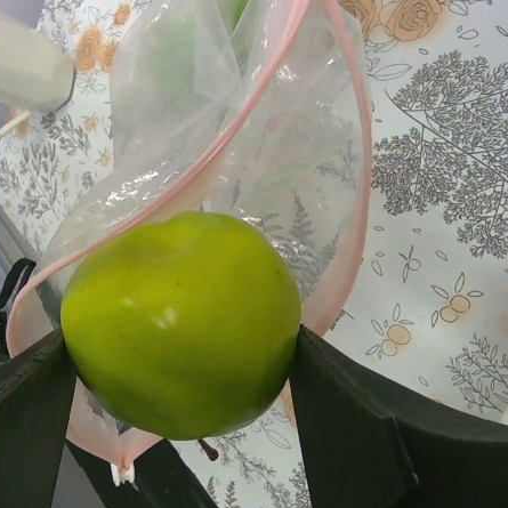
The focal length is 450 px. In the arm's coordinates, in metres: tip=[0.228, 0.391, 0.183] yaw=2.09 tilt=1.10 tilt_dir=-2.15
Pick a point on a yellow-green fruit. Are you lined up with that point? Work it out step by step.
Yellow-green fruit: at (182, 311)
Going straight down, the gripper lands at: (369, 320)
Gap right in the image ~ 0.027 m (measured parallel to the ground, though from here the point appears left of the landing spot)
Gap up in the image ~ 0.010 m
Image right, in the arm's axes = (cos(yaw), sin(yaw)) = (cos(2.09), sin(2.09)) = (-0.496, 0.868)
Image up, in the arm's axes = (-sin(yaw), cos(yaw)) = (-0.868, -0.496)
Move = gap right * image right + gap up * image up = 0.027 * (-0.496, 0.868) + 0.010 * (-0.868, -0.496) = (-0.022, 0.018) m
Target = tip + move = (0.228, 0.391) + (-0.022, 0.018) = (0.206, 0.409) m
Length of the move = sqrt((-0.022)**2 + 0.018**2) = 0.028 m
Lined up (within 0.02 m)? 0.028 >= 0.02, so no
